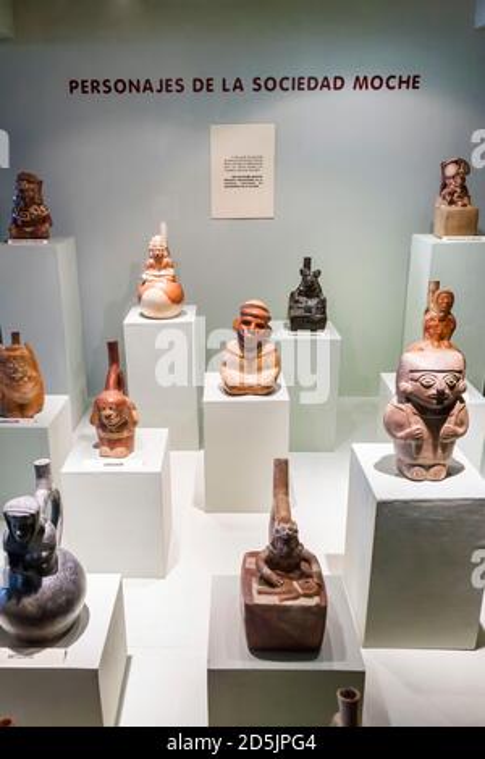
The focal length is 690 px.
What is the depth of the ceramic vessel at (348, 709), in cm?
164.3
